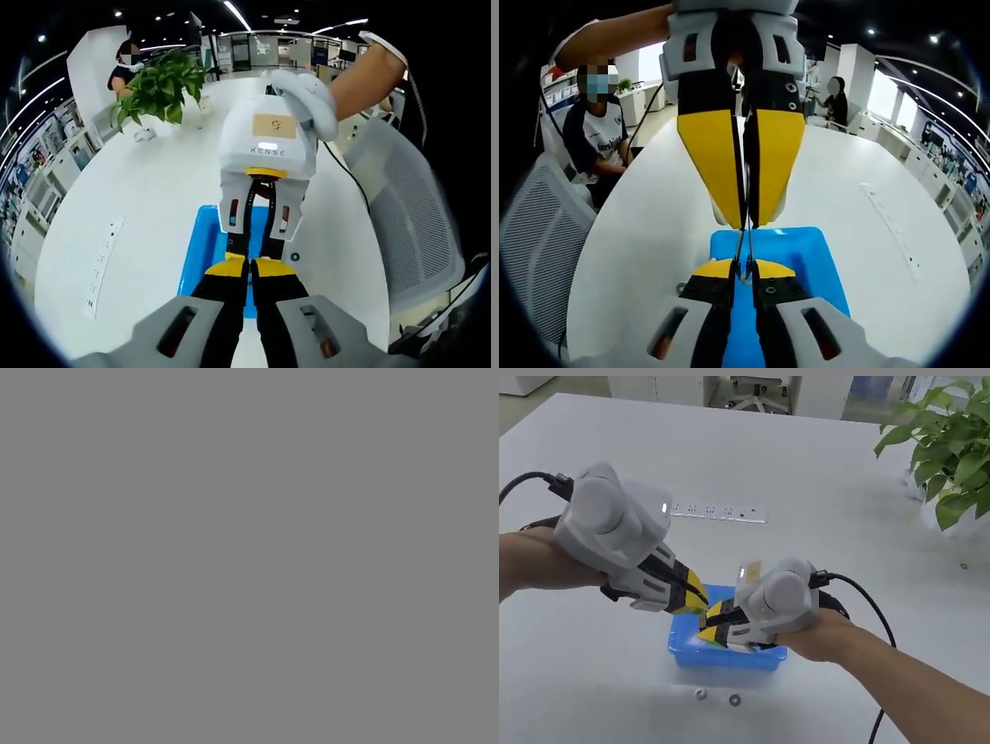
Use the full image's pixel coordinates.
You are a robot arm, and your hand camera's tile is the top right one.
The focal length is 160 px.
- relative depth point 835,246 wrt point 748,98: 14.5 cm
- camera range to point 669,255: 17.6 cm
- point 653,162 distance from lens: 32.7 cm
- point 694,284 depth: 7.0 cm
